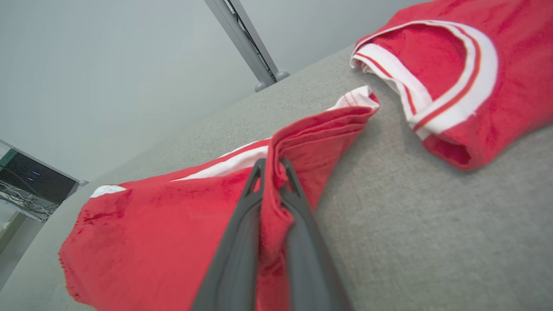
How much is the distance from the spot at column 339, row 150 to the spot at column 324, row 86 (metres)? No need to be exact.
0.12 metres
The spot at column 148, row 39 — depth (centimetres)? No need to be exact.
51 centimetres
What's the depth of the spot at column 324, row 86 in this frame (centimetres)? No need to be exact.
24 centimetres
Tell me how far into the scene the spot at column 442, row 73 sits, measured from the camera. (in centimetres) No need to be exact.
14 centimetres
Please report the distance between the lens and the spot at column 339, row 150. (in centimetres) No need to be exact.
14 centimetres
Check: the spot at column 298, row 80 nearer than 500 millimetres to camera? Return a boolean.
true
